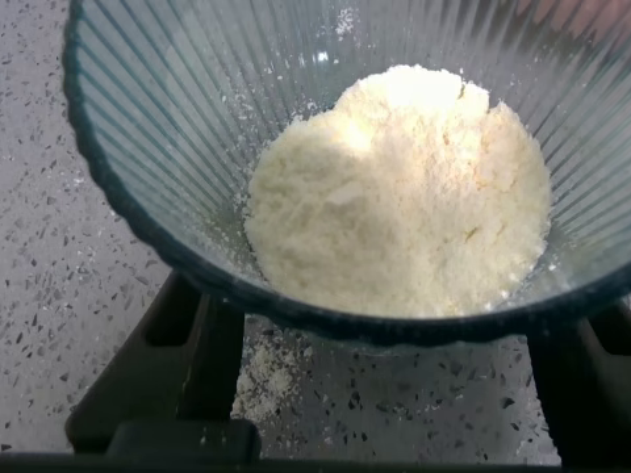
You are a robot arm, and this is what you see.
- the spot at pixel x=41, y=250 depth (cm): 16.9
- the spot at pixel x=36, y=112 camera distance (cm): 19.5
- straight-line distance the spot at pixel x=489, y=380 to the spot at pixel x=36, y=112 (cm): 21.5
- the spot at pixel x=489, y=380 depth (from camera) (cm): 13.2
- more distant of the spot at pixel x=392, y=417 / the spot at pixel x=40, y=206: spot at pixel x=40, y=206
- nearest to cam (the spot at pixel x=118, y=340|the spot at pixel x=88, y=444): spot at pixel x=88, y=444
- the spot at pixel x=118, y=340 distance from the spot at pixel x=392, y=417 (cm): 9.7
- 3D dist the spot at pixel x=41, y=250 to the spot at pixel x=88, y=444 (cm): 12.9
